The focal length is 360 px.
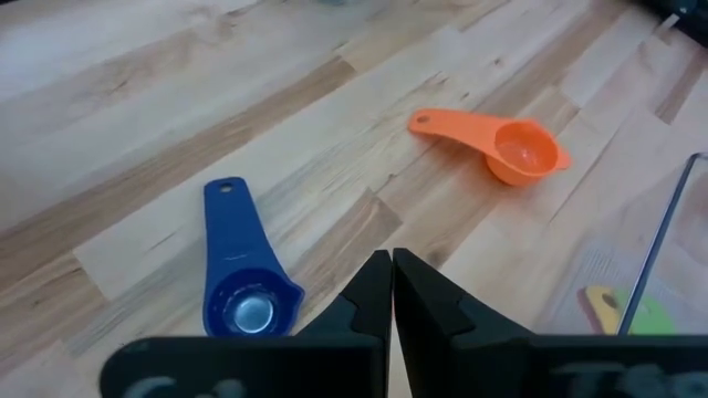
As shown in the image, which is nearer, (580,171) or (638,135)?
(580,171)

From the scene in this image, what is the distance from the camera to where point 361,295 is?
0.240ft

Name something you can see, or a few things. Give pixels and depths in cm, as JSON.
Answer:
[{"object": "blue cup", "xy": [239, 299], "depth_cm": 22.4}]

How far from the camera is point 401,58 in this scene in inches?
14.51

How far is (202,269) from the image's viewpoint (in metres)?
0.236

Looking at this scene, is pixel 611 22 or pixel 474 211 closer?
pixel 474 211

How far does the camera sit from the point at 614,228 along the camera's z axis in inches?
12.89

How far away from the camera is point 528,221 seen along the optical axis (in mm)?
310

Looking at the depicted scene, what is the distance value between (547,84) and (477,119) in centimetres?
14.9

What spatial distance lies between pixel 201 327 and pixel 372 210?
0.144 m

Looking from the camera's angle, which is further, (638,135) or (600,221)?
(638,135)

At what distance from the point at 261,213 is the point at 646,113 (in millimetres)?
451

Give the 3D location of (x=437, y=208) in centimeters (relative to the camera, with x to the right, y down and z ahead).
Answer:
(6.6, 0.5, 29.6)

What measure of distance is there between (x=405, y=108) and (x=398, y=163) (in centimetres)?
6.3

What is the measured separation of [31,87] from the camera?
0.878 feet

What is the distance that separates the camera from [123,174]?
0.830 feet

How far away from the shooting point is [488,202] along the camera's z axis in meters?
0.310

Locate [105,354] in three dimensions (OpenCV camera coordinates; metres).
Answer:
(-0.145, 0.087, 0.204)
